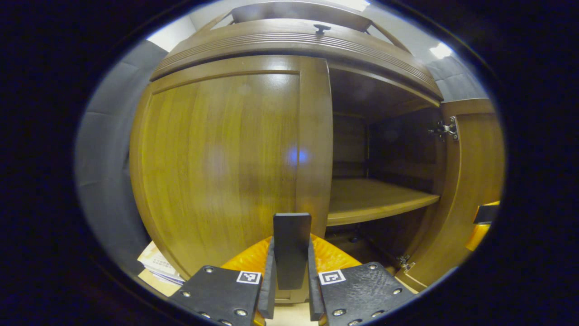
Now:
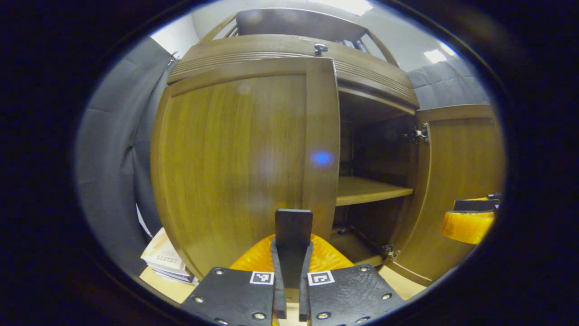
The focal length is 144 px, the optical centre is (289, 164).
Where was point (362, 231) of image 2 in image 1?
[377, 240]
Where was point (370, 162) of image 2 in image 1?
[389, 163]
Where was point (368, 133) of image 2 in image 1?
[386, 129]
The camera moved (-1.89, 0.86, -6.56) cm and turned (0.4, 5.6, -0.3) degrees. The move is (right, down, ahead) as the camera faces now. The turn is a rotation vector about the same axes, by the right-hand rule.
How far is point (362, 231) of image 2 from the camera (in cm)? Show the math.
In image 1: (377, 240)
Lens distortion: too large to triangulate
Estimated depth ~ 49.2 cm
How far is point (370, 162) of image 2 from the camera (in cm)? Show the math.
In image 1: (389, 163)
Lens distortion: too large to triangulate
Estimated depth ~ 48.9 cm
